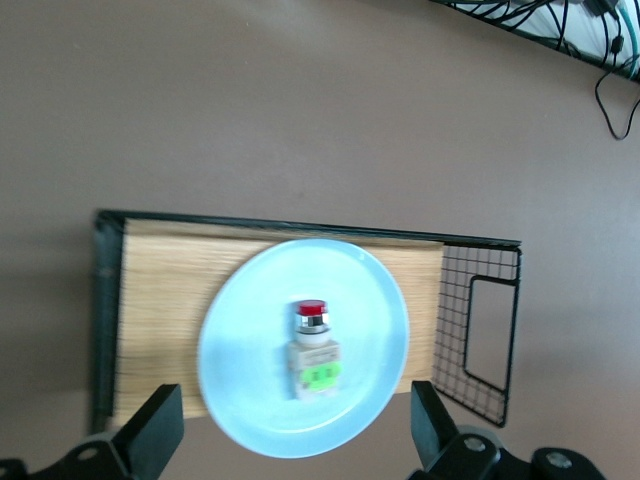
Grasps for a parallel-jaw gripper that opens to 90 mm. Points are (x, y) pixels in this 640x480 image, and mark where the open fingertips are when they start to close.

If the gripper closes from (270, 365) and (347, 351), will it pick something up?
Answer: Yes

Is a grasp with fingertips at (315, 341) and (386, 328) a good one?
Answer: No

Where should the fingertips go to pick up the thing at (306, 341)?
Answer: [[276, 353], [342, 343]]

